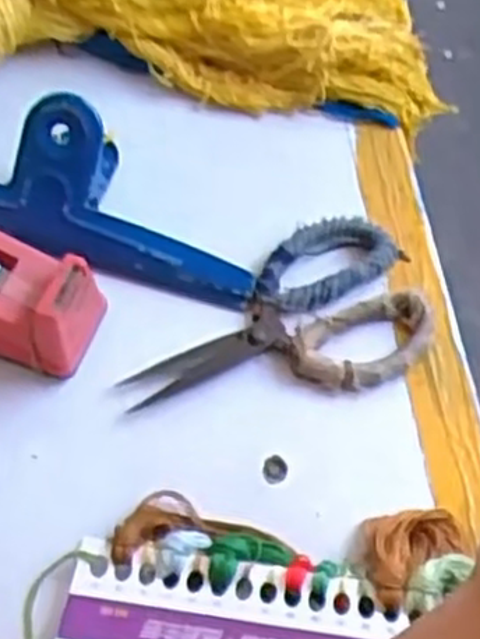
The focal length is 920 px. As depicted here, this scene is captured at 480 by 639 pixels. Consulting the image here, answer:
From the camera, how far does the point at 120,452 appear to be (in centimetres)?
56.6

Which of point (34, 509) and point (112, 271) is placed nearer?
point (34, 509)

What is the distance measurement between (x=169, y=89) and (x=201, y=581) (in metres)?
0.363

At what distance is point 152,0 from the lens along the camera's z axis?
68.5 cm

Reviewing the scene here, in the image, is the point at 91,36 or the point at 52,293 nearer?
the point at 52,293

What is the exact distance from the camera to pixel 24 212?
0.621m

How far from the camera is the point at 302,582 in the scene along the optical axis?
0.518 metres

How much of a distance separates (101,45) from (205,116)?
0.103 m

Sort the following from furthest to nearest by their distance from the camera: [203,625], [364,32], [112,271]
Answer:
[364,32] → [112,271] → [203,625]

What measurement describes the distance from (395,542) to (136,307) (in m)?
0.225

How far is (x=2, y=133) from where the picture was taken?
674 mm

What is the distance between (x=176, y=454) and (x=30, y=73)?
32.6 cm

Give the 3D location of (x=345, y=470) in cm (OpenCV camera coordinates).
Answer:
(6.5, 9.2, 56.6)

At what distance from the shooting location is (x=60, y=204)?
616 millimetres

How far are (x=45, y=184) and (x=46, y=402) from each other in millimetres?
146

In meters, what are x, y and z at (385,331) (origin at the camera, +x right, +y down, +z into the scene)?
(0.096, 0.007, 0.604)

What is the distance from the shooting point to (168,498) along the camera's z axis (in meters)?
0.547

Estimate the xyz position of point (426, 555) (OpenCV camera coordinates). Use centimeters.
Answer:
(10.8, 13.6, 53.7)

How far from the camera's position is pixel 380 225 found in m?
0.642

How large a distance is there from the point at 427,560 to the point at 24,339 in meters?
0.270

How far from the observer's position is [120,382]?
1.924 ft

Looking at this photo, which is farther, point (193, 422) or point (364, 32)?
point (364, 32)

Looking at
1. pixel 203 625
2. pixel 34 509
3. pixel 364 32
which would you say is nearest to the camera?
pixel 203 625
